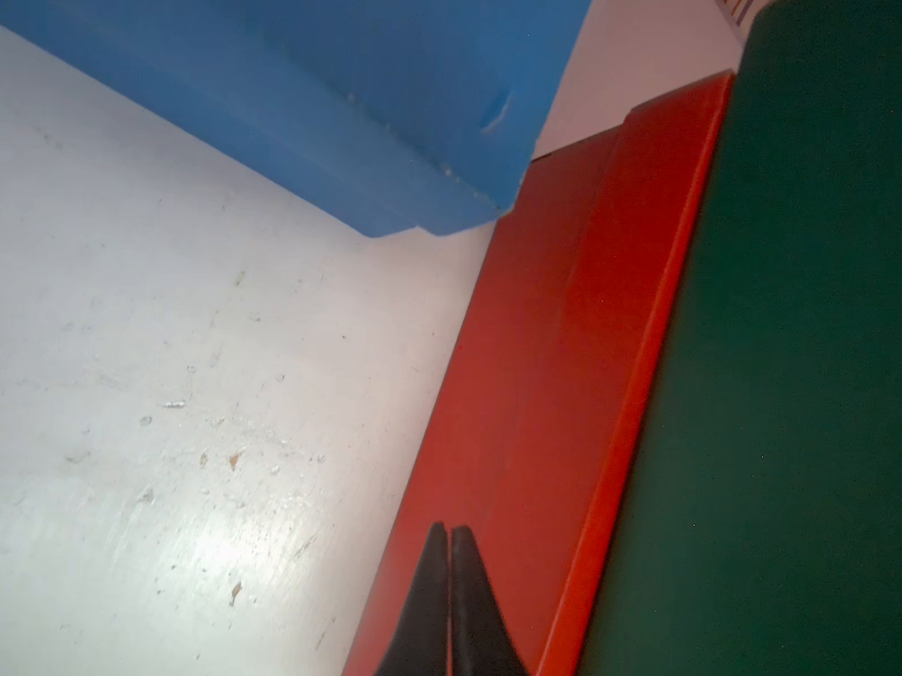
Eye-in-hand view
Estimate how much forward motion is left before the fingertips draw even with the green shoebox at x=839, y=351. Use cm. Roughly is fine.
1

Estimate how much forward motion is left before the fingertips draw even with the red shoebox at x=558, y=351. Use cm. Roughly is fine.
7

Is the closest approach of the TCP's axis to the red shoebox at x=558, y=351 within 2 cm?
no

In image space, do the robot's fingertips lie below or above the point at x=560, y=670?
above

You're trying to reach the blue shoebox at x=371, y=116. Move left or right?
left

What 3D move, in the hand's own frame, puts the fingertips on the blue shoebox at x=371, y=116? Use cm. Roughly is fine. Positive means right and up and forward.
(-1, 9, 2)

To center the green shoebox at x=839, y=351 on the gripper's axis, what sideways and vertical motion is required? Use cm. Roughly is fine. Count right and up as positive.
(9, 5)

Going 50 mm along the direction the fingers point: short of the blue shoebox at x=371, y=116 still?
no

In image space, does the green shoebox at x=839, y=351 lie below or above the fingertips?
above

